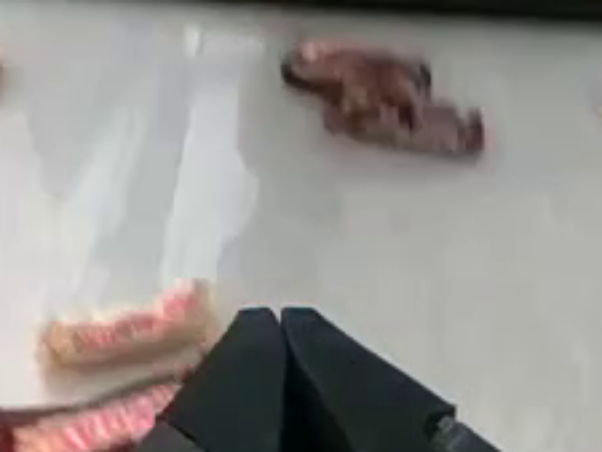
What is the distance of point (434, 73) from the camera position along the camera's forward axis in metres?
0.599

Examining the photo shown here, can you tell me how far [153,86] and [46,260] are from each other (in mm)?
170

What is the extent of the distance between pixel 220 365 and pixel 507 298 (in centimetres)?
37.3

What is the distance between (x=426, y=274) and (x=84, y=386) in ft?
0.597

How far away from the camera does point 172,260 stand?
0.439 m

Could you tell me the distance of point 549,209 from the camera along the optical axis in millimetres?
499

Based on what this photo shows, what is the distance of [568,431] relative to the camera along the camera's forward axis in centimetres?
38.5

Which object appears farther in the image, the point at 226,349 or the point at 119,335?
the point at 119,335

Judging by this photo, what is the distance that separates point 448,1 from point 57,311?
15.22 inches

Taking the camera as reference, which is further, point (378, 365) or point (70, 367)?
point (70, 367)

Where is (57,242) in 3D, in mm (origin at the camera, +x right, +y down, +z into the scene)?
(-127, 8, 440)

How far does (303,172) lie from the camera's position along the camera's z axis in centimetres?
50.2

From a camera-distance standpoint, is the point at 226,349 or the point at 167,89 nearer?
the point at 226,349

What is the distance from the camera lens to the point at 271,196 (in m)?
0.485

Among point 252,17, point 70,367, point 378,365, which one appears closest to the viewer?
point 378,365

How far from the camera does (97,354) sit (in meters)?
0.376

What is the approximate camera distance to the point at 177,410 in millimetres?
76

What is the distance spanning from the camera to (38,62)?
1.857 feet

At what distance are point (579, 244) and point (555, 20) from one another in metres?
0.251

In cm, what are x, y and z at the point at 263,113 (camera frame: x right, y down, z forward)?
(-2.5, -7.0, 54.3)

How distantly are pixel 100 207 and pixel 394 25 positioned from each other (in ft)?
0.944

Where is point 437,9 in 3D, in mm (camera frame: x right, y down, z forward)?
(98, -159, 649)

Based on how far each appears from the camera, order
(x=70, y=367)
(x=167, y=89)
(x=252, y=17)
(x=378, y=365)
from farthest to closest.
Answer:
(x=252, y=17), (x=167, y=89), (x=70, y=367), (x=378, y=365)
